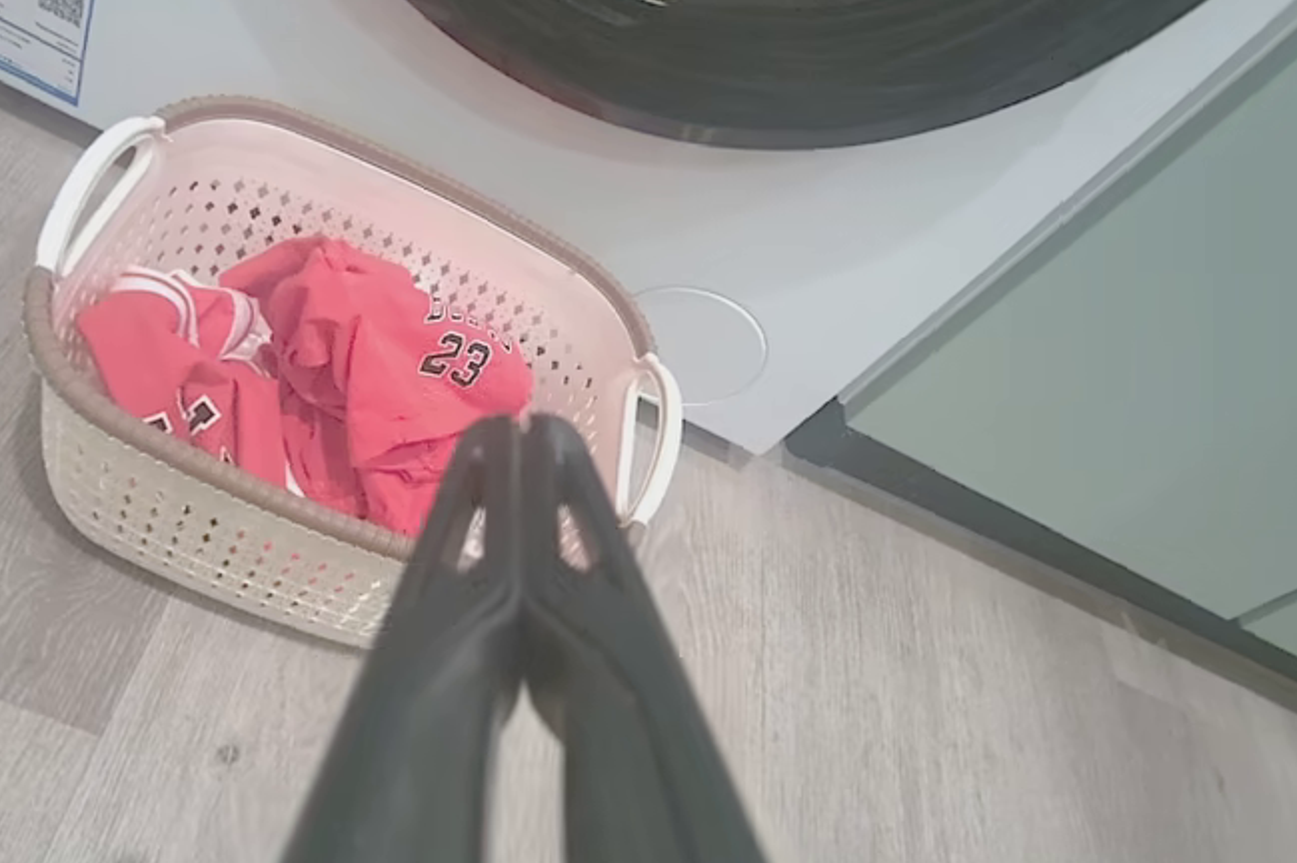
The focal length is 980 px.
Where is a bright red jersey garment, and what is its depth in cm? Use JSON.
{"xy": [174, 330], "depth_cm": 47.0}
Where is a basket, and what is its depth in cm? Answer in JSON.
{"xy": [244, 176], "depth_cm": 55.4}
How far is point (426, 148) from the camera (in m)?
0.599
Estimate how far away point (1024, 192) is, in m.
0.554
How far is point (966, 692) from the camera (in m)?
0.761
